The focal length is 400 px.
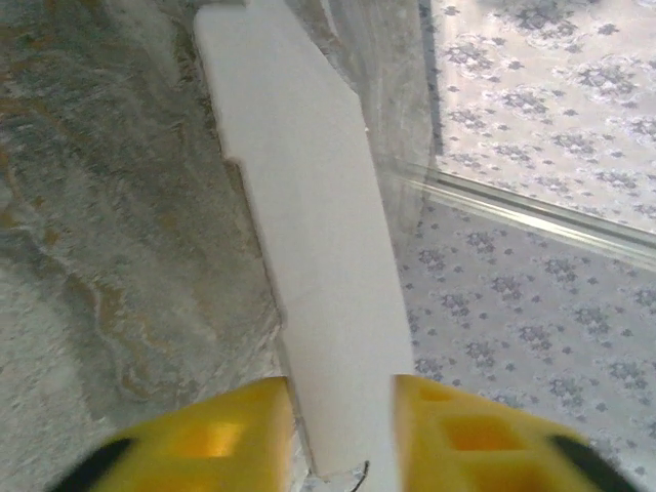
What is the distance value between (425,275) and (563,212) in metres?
0.238

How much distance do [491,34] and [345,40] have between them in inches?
7.70

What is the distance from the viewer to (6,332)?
0.132 meters

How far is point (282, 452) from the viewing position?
0.265 feet

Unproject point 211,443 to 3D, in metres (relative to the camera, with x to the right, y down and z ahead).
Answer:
(-0.022, 0.036, 0.072)

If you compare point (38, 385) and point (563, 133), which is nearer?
point (38, 385)

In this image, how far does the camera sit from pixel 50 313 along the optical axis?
0.470 ft

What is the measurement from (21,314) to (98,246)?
0.033m

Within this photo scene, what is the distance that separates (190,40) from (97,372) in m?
0.143

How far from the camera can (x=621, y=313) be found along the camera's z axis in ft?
1.973

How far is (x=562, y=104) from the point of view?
0.420 metres

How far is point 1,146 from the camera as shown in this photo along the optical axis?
0.113 meters

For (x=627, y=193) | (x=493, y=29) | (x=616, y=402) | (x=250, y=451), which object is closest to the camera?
(x=250, y=451)

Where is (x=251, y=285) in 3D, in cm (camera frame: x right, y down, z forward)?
(-5.2, 2.5, 25.9)

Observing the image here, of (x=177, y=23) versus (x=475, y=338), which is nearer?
(x=177, y=23)

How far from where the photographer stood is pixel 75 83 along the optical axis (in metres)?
0.124

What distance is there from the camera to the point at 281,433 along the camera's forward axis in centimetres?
7.9

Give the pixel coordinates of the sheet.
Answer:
(318, 256)
